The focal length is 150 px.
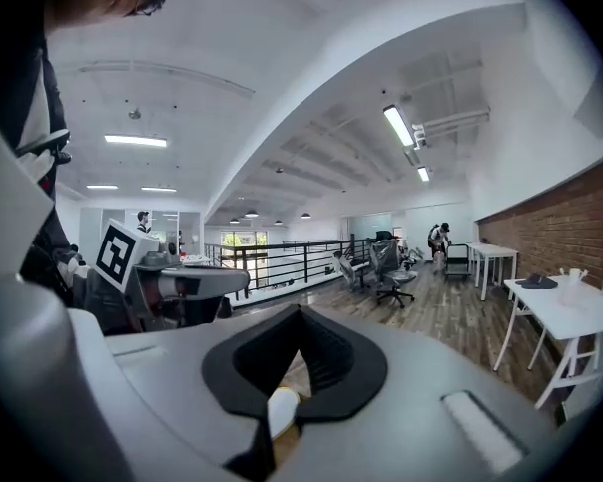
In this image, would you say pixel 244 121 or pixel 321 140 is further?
pixel 321 140

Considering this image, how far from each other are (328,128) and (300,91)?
2.21 m

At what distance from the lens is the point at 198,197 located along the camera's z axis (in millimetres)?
5072

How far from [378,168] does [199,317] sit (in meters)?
5.73

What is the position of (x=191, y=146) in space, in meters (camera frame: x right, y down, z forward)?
(-2.915, -2.458, 2.988)

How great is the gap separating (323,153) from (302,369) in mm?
4578

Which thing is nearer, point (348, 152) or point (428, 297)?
point (428, 297)

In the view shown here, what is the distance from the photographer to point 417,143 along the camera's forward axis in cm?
205.0

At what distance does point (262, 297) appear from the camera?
2.59 metres

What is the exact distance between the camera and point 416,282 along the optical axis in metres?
2.95

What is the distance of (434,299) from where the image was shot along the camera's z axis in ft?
6.54

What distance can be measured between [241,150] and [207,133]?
171.6cm

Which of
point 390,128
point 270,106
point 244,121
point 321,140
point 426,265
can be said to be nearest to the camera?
point 270,106

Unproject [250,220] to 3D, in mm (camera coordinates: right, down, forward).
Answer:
(-1909, -769, 5373)

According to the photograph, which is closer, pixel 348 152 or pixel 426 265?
pixel 348 152

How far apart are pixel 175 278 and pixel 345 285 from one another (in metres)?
3.56

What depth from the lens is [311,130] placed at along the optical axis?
2769mm

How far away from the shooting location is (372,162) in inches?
162.64

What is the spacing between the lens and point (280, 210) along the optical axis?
5.68 meters

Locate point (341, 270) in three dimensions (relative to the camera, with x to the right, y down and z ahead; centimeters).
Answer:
(82.0, 61.3, 298.9)

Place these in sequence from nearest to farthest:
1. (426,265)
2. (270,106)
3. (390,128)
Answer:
1. (270,106)
2. (390,128)
3. (426,265)

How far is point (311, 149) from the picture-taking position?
3.64m

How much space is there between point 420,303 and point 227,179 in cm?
412.4
